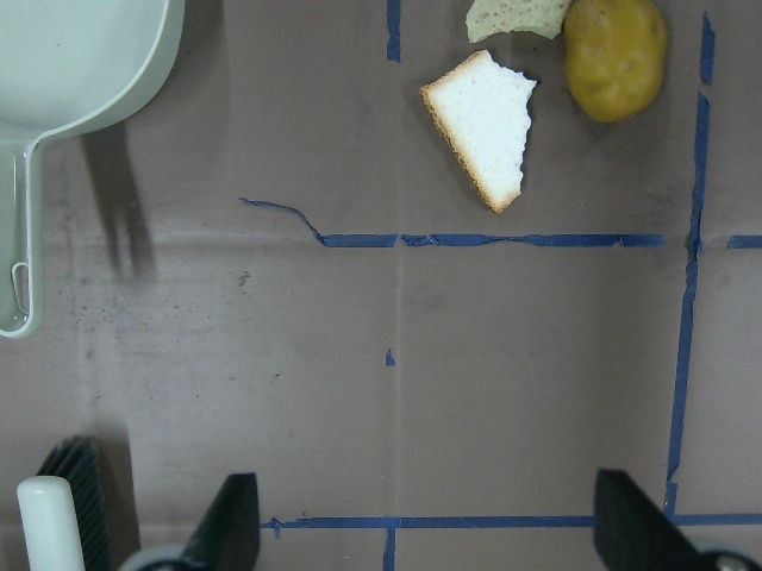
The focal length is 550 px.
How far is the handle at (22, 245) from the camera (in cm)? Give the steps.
Actual span ~ 12.7 cm
Edge pixels: (22, 142), (22, 337)
Span in the image = 337 - 142 = 195 px
Depth = focal length * actual span / span in the image = 550 * 12.7 / 195 = 35.8 cm
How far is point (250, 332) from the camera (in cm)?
44.5
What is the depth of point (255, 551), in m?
0.143
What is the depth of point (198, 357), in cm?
44.8
